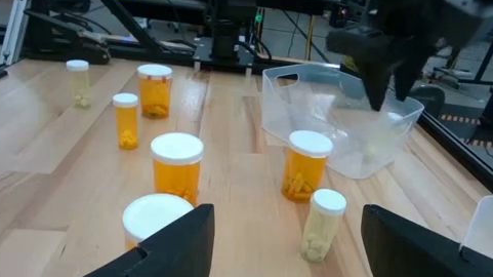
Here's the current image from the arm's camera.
How much further along its pointing direction must the tool tip go to reach the level of the white cap at x=177, y=148? Reply in plain English.
=> 0.184 m ahead.
How far to the side of the end effector does the white cap at x=177, y=148 lie? Reply in plain English.
=> 0.086 m to the left.
